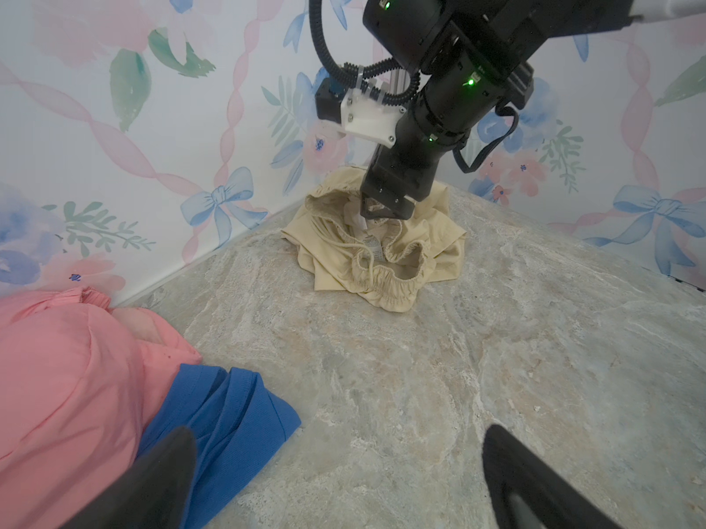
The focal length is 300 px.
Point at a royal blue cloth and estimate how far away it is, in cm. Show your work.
Location: (241, 421)
Edge pixels: (166, 397), (250, 480)
Size in pixels = √((250 - 166)² + (480 - 397)²) = 118 px
True size ≈ 12.7 cm
Depth = focal length · true size / size in pixels = 300 · 12.7 / 118 = 32.3 cm
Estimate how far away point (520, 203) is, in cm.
69.4
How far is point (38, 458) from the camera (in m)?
0.218
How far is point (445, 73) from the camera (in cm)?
24.2
